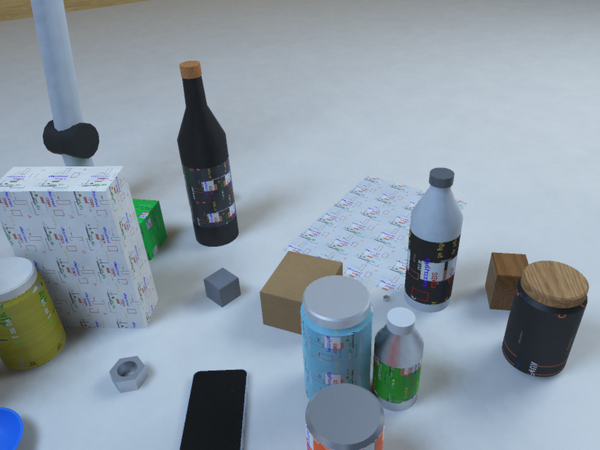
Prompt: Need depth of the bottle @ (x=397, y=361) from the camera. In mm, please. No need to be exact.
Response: 570

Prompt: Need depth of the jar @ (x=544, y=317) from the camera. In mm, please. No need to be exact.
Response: 593

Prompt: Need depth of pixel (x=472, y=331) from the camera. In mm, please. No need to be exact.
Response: 716

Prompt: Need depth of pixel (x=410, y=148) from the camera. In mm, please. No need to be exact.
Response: 1173

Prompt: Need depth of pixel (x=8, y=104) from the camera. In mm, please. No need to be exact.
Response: 1512

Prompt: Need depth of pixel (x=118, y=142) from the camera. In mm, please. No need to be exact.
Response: 1266

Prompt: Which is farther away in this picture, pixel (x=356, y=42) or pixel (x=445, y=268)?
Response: pixel (x=356, y=42)

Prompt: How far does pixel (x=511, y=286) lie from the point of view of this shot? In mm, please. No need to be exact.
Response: 720

